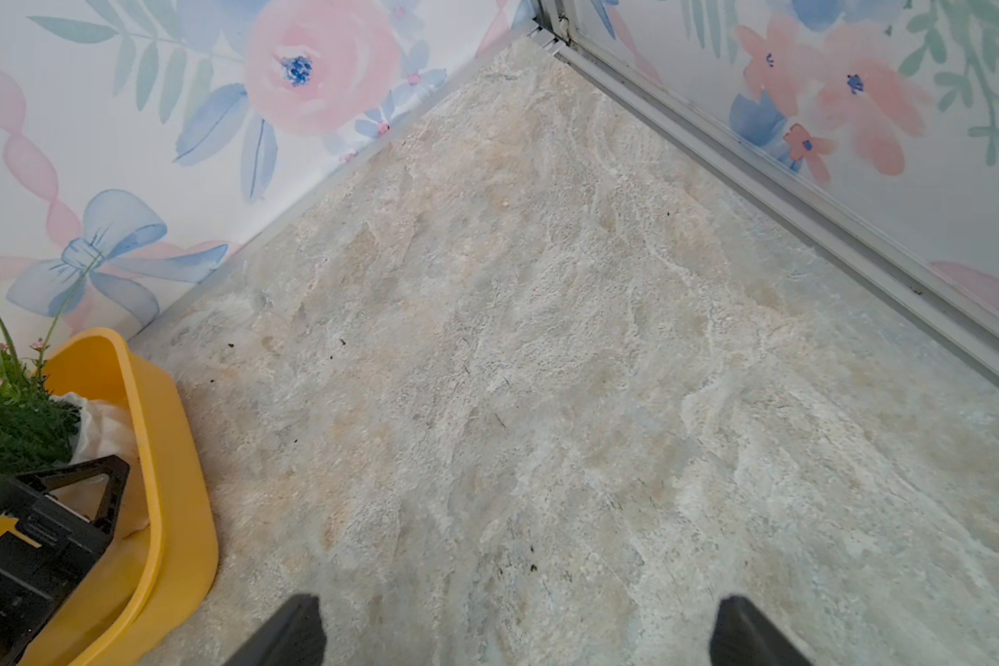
I need the approach-axis distance from the fingertips to the yellow box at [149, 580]. Measure in cm. 16
State whether the yellow box appears left or right of the gripper. left
